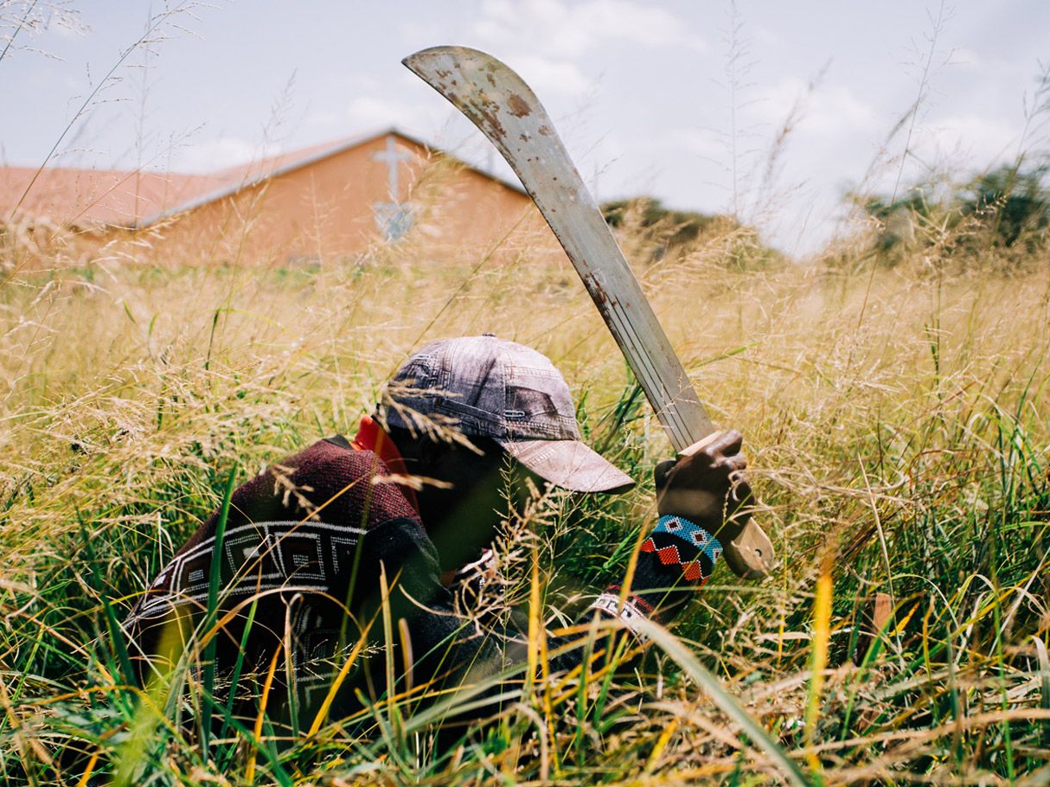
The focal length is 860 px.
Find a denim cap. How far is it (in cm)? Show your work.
Position in the image: (501, 406)
Edges: (407, 360), (630, 481)
Span in pixels = √((630 - 407)² + (481 - 360)²) = 254 px
Actual span ≈ 26.3 cm
Depth = focal length · actual span / span in pixels = 860 · 26.3 / 254 = 89.0 cm
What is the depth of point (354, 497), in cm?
81.5
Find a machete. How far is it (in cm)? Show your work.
Position in the image: (584, 244)
Edges: (459, 47), (771, 566)
Span in pixels = √((771 - 459)² + (566 - 47)²) = 606 px
Actual span ≈ 63.5 cm
Depth = focal length · actual span / span in pixels = 860 · 63.5 / 606 = 90.1 cm
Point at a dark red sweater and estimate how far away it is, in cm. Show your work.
Position in the image: (338, 578)
Edges: (151, 583), (681, 604)
Span in pixels = √((681 - 151)² + (604 - 583)²) = 530 px
Actual span ≈ 49.7 cm
Depth = focal length · actual span / span in pixels = 860 · 49.7 / 530 = 80.6 cm
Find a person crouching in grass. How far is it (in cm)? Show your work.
Position in the image: (409, 541)
Edges: (134, 645), (736, 438)
Span in pixels = √((736 - 134)² + (645 - 438)²) = 637 px
Actual span ≈ 61.1 cm
Depth = focal length · actual span / span in pixels = 860 · 61.1 / 637 = 82.5 cm
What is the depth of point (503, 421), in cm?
87.9
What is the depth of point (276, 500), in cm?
83.2
